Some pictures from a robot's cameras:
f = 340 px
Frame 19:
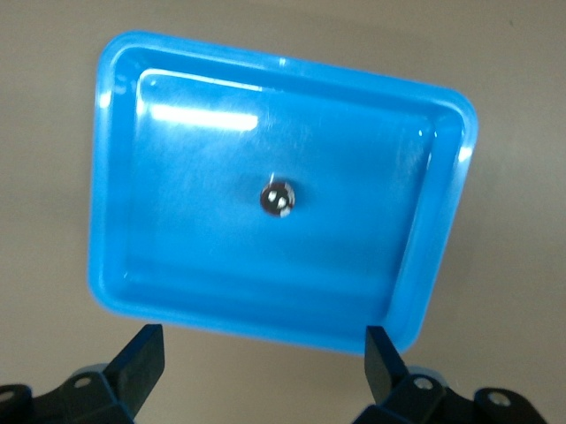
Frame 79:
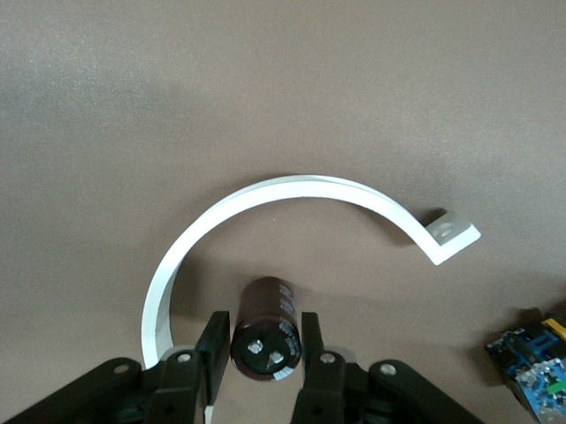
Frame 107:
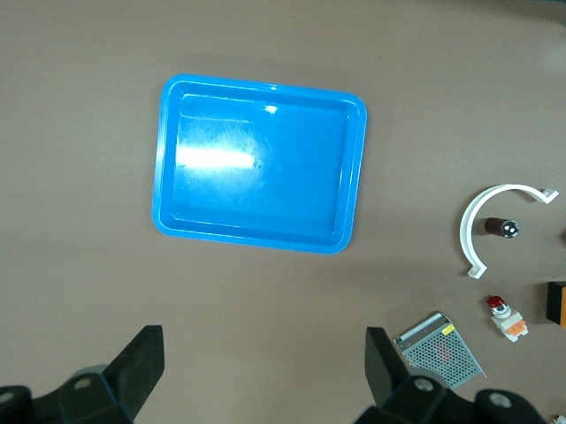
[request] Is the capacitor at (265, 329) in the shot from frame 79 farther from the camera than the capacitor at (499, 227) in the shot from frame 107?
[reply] nope
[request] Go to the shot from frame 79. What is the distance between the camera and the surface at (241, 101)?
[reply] 163 mm
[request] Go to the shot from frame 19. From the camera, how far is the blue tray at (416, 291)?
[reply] 338 mm
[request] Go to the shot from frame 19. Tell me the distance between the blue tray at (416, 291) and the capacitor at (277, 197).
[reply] 170 mm
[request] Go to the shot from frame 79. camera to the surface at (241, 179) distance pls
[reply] 171 mm
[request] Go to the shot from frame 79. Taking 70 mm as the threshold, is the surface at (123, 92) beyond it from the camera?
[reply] yep
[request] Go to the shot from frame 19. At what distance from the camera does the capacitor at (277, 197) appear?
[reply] 294 mm
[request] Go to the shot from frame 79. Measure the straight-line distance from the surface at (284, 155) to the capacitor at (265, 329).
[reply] 82 mm
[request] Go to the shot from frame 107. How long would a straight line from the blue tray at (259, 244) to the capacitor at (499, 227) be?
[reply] 395 mm
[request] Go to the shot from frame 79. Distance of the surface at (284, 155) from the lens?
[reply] 170 mm
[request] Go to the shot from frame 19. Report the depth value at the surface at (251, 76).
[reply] 300 mm
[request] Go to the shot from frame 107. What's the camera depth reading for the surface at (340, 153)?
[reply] 586 mm
